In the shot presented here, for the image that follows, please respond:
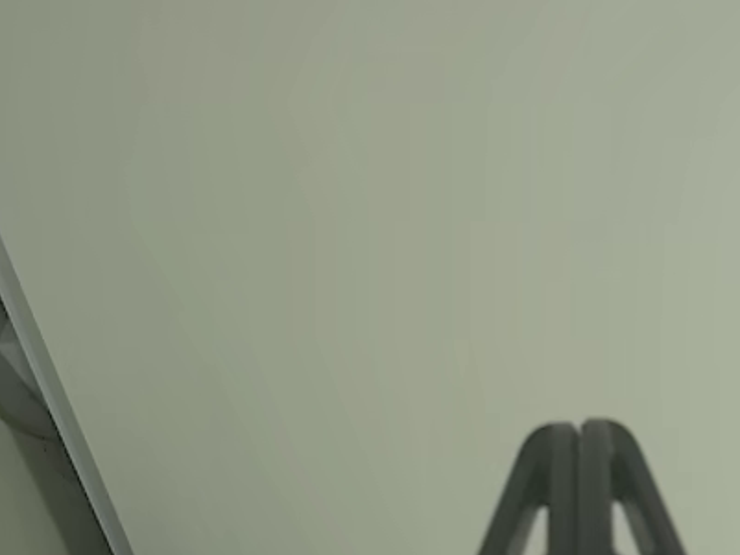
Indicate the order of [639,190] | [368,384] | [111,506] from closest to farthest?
[639,190], [368,384], [111,506]

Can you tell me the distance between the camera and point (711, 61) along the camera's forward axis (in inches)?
24.43

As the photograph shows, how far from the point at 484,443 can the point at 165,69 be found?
391mm

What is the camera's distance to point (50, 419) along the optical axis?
949mm

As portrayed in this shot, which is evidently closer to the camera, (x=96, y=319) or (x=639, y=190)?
(x=639, y=190)

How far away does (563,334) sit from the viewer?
2.427ft

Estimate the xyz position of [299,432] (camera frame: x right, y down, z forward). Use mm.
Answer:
(-60, 140, 841)

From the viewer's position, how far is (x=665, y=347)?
72.6 cm

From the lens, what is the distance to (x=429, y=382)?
0.789 m

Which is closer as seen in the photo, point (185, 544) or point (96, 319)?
point (96, 319)

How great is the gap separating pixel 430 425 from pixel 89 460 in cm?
32.2

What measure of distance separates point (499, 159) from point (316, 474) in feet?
1.162

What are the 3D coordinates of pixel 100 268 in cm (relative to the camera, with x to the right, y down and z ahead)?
(-20.8, -0.4, 80.2)

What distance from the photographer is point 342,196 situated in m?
0.727

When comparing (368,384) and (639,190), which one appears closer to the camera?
(639,190)

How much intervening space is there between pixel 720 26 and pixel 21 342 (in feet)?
2.051

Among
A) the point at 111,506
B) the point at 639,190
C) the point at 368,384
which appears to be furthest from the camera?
the point at 111,506

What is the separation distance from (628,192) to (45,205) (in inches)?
17.74

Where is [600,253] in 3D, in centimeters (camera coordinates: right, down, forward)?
(18.1, -2.1, 70.1)

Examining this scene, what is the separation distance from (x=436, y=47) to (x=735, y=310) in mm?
309

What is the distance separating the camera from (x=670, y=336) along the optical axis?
2.363 ft

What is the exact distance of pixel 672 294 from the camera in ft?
2.308

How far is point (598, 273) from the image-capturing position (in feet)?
2.331
